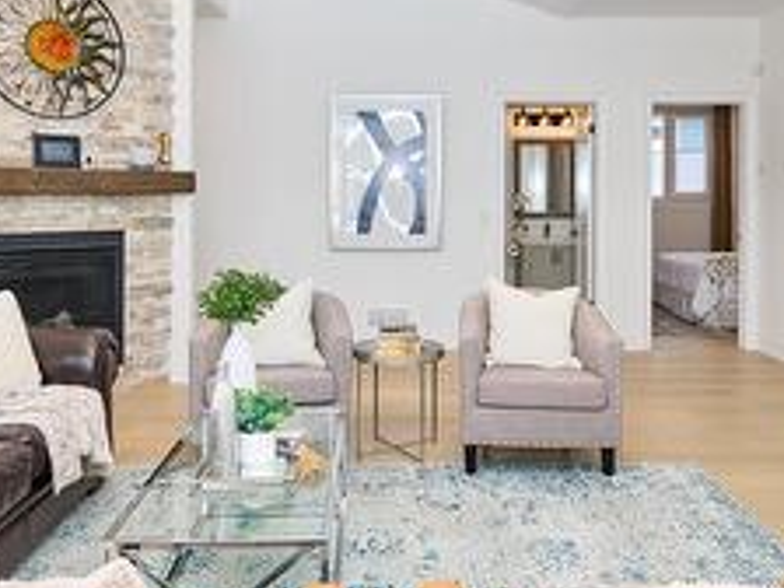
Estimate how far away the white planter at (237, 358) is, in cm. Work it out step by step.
Opposite edges: (237, 327), (237, 389)
Actual span ≈ 21.6 cm
Span in the image = 389 - 327 = 62 px
Focal length ≈ 930 px
Distance from the camera = focal length * actual span / span in the image = 930 * 21.6 / 62 = 324.0 cm
